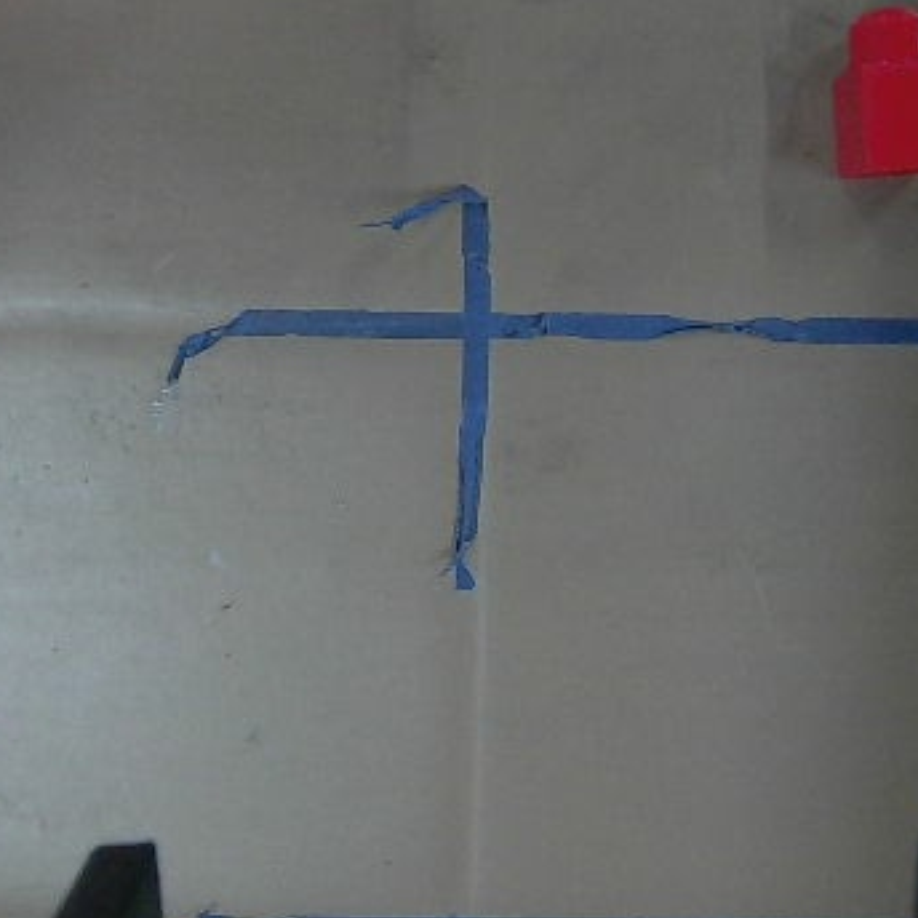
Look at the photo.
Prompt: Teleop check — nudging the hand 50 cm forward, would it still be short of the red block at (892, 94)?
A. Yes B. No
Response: B

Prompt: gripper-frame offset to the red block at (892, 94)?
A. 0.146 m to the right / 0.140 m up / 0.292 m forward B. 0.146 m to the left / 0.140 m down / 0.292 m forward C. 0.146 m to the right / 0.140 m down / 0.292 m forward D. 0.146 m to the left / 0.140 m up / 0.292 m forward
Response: A

